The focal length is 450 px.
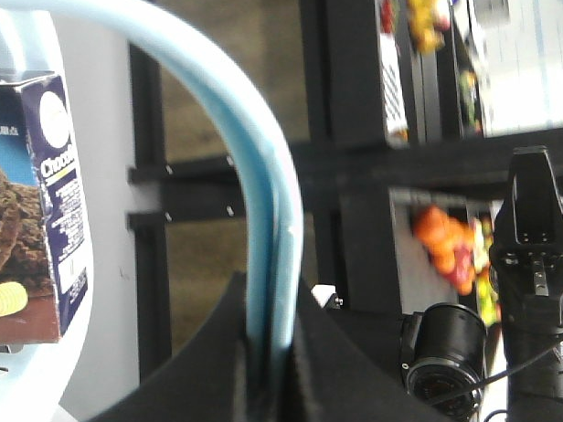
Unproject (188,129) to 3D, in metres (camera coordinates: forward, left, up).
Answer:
(1.292, 0.268, 0.236)

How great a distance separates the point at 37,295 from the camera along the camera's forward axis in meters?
0.233

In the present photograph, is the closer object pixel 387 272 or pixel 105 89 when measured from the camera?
pixel 387 272

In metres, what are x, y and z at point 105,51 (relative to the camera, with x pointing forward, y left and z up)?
(1.213, 0.480, 0.436)

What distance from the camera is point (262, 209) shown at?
3.49 inches

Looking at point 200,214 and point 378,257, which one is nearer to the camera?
point 378,257

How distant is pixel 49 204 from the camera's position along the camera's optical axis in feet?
0.731

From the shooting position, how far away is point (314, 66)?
1.061m

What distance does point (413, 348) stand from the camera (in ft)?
1.353

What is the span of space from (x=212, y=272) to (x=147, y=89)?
58.8 centimetres

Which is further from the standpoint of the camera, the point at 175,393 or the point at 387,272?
the point at 387,272

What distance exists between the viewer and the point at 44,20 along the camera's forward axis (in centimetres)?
24.6

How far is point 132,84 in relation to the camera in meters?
1.318

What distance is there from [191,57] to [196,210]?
120.5 cm

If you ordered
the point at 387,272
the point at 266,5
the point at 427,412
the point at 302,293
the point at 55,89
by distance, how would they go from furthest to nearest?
the point at 266,5 > the point at 387,272 > the point at 55,89 > the point at 302,293 > the point at 427,412

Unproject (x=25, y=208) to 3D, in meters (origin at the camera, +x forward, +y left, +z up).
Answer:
(0.220, 0.125, 0.001)

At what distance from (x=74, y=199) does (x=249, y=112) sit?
0.185m

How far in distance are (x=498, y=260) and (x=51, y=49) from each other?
1.121 feet

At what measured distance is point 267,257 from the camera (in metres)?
0.094

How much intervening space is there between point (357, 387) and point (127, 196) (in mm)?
1254

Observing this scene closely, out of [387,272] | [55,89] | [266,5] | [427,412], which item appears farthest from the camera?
[266,5]

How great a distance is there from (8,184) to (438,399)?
1.139 feet

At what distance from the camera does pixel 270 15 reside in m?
1.136
